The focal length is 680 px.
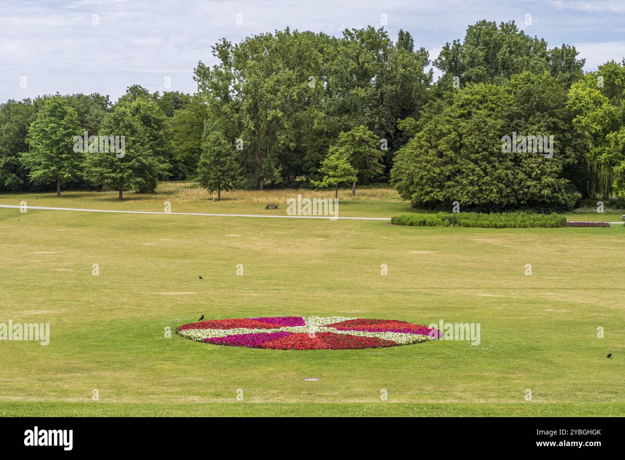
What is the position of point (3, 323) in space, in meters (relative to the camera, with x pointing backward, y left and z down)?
(-25.50, 11.55, 3.49)

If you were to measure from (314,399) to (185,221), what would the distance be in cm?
5978

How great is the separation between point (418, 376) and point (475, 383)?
5.21 feet

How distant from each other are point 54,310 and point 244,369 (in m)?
13.2

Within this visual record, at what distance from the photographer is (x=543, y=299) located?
32.2m

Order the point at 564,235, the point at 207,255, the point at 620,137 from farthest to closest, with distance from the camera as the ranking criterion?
the point at 620,137 → the point at 564,235 → the point at 207,255

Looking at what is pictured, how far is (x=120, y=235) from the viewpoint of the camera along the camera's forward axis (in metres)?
64.0

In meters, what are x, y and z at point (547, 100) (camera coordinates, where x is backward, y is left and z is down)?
(-78.88, -27.18, -14.91)

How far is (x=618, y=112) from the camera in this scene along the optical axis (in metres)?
74.9

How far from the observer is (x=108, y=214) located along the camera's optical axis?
7962 centimetres

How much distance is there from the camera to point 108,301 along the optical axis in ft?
102

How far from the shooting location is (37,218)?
3076 inches

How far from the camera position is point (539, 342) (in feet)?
74.4

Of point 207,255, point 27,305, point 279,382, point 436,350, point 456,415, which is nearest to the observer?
point 456,415

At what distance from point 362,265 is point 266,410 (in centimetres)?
3181

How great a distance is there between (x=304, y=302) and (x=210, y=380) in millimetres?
13808

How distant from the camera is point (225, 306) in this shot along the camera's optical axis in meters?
30.5

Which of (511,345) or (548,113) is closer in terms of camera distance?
(511,345)

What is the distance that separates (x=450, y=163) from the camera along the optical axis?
78812mm

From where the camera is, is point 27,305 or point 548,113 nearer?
point 27,305

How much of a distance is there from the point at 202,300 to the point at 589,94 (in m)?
62.1

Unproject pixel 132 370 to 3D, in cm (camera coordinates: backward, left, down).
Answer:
(-1903, 502, 391)

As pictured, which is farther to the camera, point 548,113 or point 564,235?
point 548,113
